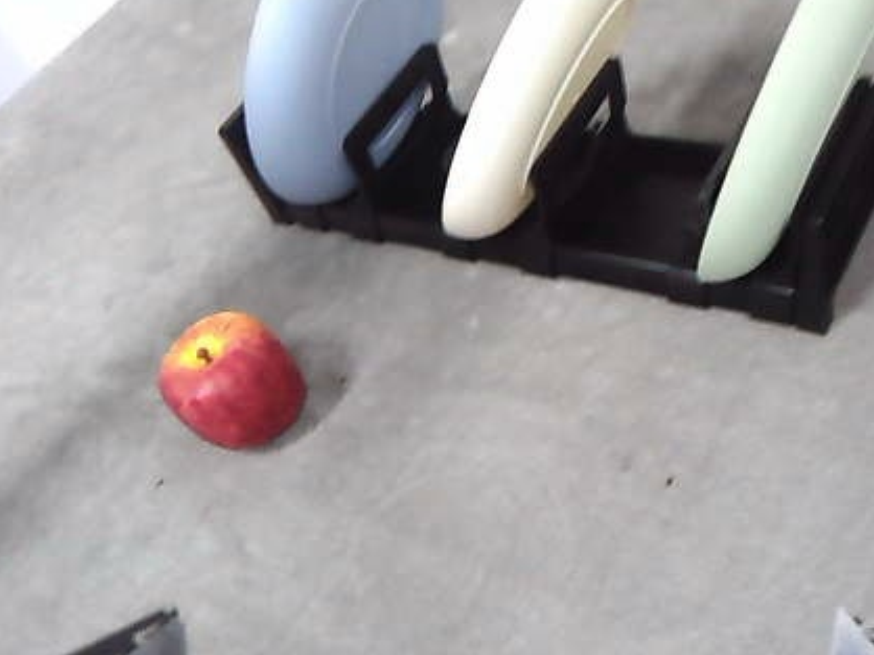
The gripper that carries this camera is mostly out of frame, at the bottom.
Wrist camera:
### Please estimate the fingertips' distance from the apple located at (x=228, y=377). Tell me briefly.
approx 0.41 m

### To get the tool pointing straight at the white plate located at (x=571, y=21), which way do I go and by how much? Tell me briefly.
0.02 m to the right and 0.10 m up.

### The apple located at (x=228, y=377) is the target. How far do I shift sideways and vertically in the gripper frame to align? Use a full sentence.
The gripper should go 0.16 m to the left and 0.07 m down.

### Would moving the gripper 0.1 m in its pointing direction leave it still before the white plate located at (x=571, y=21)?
yes

